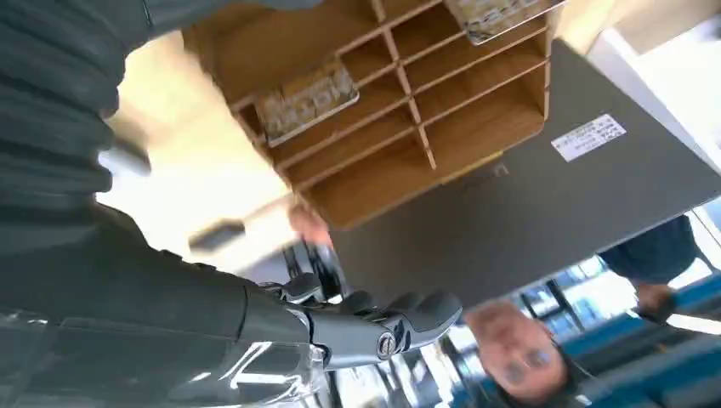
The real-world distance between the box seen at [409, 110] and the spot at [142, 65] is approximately 18.1 centimetres.
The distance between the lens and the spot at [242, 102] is 20.8 centimetres.
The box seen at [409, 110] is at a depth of 26.3 centimetres.
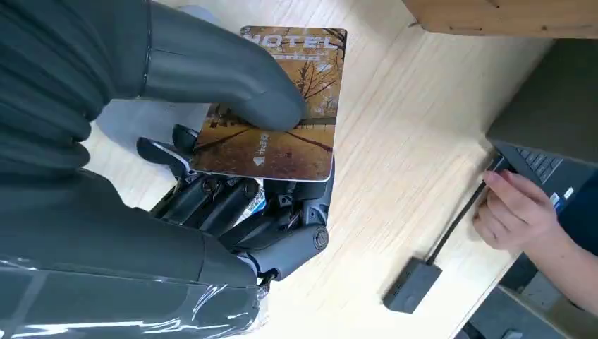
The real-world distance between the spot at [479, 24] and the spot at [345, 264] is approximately 23.8 centimetres.
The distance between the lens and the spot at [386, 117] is 26.5 centimetres.
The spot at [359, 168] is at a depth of 27.4 centimetres.
